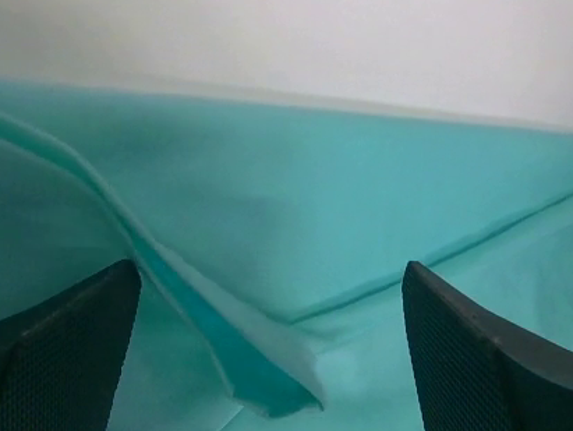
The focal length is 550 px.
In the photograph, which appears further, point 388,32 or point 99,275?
point 388,32

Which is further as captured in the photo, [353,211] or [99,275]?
[353,211]

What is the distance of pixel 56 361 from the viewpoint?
0.098 metres

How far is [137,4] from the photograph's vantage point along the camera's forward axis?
158mm

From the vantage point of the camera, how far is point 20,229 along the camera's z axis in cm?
14.2

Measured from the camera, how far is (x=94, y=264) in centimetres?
15.6

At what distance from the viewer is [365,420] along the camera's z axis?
25.0cm

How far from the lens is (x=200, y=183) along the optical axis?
0.179m

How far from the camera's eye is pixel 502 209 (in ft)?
1.045

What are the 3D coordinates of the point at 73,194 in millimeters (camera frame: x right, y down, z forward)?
(-58, -6, 149)

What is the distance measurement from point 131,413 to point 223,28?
0.412 ft

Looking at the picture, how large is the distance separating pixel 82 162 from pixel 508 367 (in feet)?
0.387

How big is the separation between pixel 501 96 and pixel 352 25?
127 millimetres

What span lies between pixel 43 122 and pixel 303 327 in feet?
0.406

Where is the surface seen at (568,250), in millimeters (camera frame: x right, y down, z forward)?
(199, 25, 384)

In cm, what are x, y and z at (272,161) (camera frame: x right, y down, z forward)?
(-0.5, -2.0, 19.9)

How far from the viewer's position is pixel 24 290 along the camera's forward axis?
0.144 meters

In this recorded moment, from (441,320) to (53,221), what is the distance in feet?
0.336

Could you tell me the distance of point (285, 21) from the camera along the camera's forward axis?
19.5 cm

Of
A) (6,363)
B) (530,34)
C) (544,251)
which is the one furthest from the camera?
(544,251)

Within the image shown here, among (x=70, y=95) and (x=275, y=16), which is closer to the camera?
(x=70, y=95)

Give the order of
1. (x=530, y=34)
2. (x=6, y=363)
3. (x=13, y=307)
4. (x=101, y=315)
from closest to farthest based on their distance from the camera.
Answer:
(x=6, y=363) → (x=101, y=315) → (x=13, y=307) → (x=530, y=34)

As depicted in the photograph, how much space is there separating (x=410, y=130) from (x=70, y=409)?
0.629ft
